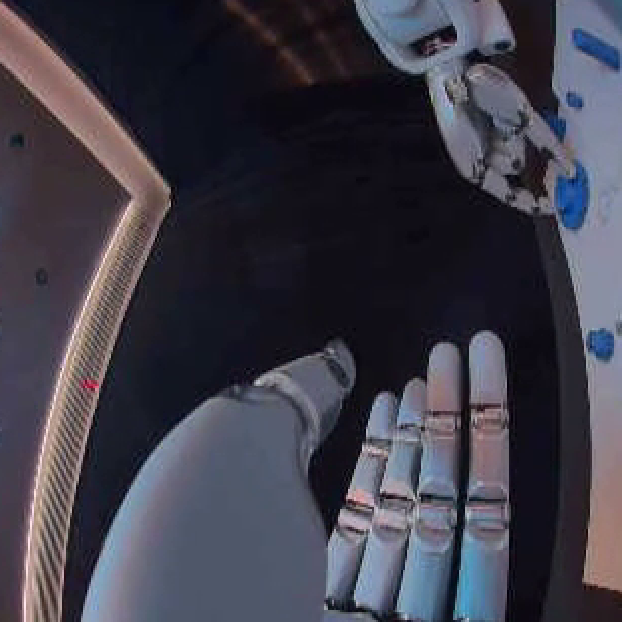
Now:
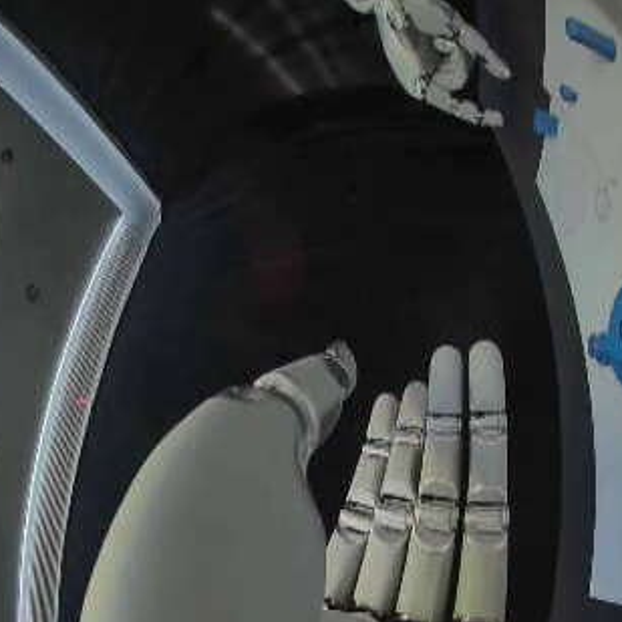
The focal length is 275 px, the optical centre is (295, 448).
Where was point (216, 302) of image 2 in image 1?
[225, 289]
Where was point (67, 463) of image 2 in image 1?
[74, 449]
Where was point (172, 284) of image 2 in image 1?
[181, 271]
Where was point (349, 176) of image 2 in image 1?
[359, 167]
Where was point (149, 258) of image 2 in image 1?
[159, 244]
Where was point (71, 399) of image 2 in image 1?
[79, 383]
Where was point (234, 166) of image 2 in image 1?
[244, 154]
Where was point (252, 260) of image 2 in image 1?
[262, 248]
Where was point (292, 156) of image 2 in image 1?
[303, 145]
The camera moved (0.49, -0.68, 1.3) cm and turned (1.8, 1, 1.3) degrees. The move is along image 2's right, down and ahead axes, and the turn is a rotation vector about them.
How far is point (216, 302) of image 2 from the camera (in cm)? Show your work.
Match in image 1: (225, 289)
Lens distortion: too large to triangulate
Estimated depth ≈ 88.6 cm
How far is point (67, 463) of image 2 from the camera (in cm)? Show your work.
Match in image 1: (74, 449)
Lens distortion: too large to triangulate
Estimated depth ≈ 106.6 cm
